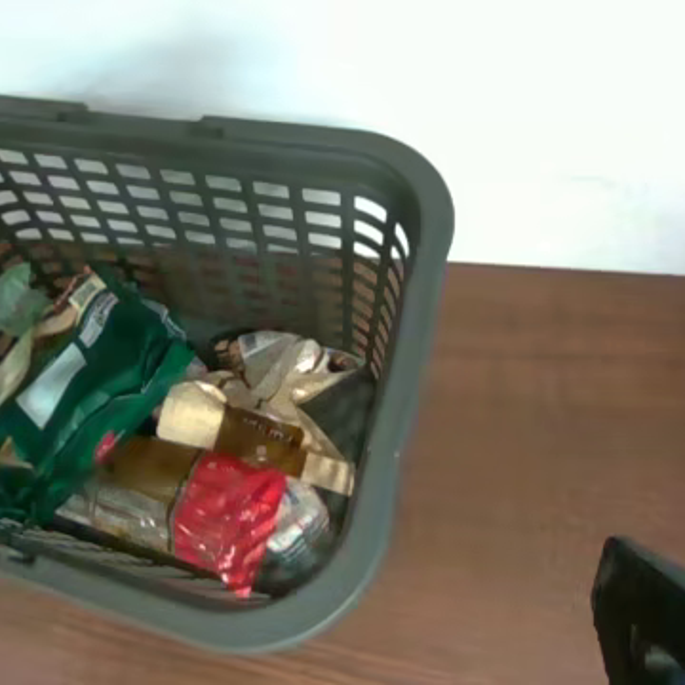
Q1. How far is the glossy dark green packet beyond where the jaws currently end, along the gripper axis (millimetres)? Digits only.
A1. 307

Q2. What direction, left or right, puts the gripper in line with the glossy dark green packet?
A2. left

